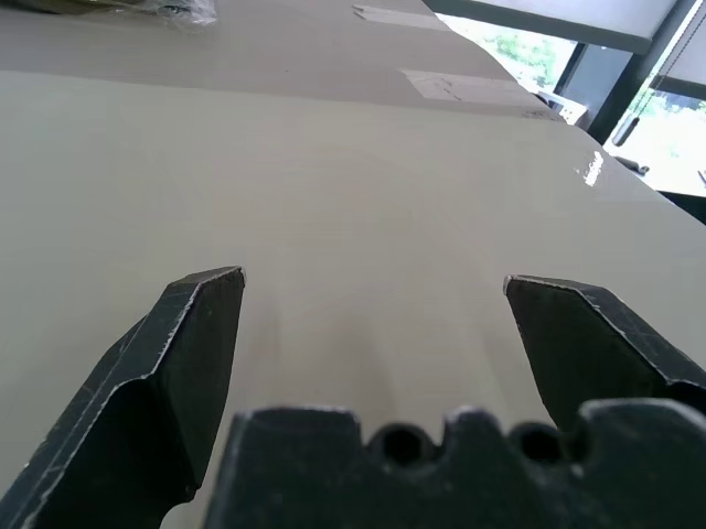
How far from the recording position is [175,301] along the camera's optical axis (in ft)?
0.240

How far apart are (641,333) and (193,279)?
0.079 meters

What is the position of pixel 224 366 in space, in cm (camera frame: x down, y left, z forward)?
(2.0, 2.4, 8.5)

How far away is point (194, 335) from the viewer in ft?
0.233

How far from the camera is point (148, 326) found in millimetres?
67

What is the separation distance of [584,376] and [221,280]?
0.068 m

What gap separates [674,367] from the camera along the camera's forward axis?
6.1 cm

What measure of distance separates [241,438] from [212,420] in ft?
0.080

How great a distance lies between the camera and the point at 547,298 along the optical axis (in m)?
0.087

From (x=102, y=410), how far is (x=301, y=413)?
0.025m

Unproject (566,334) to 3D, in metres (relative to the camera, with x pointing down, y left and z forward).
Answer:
(0.013, -0.041, 0.080)

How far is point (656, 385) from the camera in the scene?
6.1 centimetres

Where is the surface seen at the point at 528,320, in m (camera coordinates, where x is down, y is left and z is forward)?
(0.012, -0.040, 0.095)

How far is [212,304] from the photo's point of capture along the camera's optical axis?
0.080 m

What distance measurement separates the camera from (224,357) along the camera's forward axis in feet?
0.282

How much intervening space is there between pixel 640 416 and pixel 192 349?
64 mm

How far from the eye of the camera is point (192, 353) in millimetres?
70
